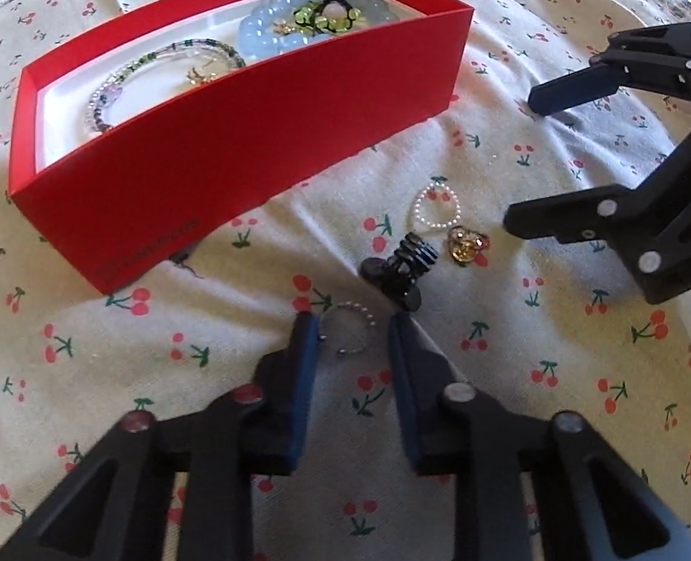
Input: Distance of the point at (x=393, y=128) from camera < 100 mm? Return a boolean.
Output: false
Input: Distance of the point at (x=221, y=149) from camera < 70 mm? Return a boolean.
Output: false
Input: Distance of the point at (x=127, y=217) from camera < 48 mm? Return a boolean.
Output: false
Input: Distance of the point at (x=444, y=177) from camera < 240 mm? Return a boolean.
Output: true
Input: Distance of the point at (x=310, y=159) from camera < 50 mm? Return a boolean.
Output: false
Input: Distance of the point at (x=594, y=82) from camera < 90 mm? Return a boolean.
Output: false
